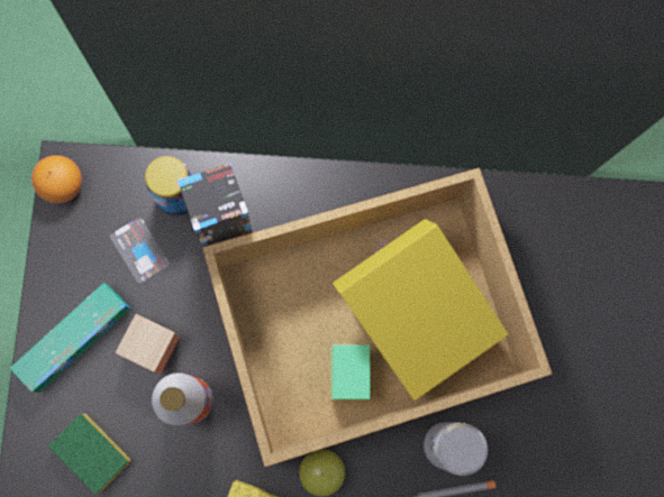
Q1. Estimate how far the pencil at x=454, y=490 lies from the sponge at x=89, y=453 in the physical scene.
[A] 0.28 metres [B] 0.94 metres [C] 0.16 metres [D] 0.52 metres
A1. D

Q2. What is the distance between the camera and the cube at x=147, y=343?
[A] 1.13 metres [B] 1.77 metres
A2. A

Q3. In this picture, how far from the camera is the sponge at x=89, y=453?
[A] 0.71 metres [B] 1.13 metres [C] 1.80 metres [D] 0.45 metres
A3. B

